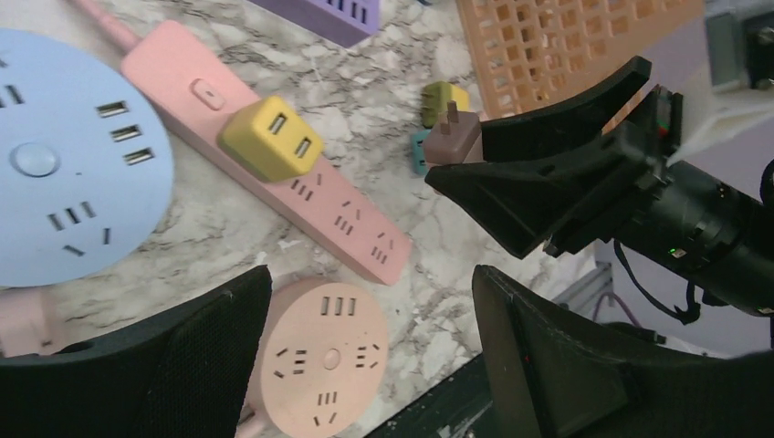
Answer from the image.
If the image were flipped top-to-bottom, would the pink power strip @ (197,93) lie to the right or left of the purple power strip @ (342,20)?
Left.
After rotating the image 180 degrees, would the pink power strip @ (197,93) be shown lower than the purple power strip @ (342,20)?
No.
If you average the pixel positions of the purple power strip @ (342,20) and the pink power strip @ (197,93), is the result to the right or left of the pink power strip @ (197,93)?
Right.
